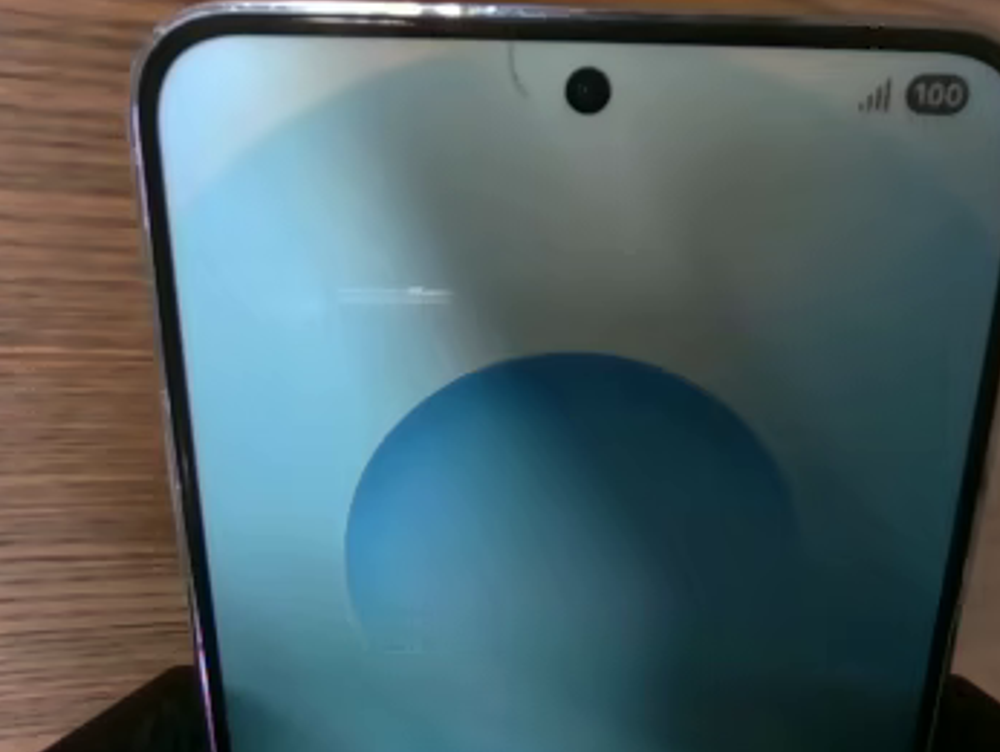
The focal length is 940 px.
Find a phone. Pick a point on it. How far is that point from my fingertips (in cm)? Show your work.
Where the fingertips would meet: at (562, 719), depth ≈ 9.5 cm
Phone: at (585, 255), depth ≈ 7.2 cm
Forward = object depth - fingertip depth = 7.2 - 9.5 = -2.3 cm
Right of the fingertips ≈ 0.2 cm
Down from the fingertips ≈ -4.4 cm
Total distance = √(forward² + right² + down²) = √((-2.3)² + 0.2² + (-4.4)²) = 5.0 cm
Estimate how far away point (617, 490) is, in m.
0.079
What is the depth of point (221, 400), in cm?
7.5
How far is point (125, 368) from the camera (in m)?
0.104
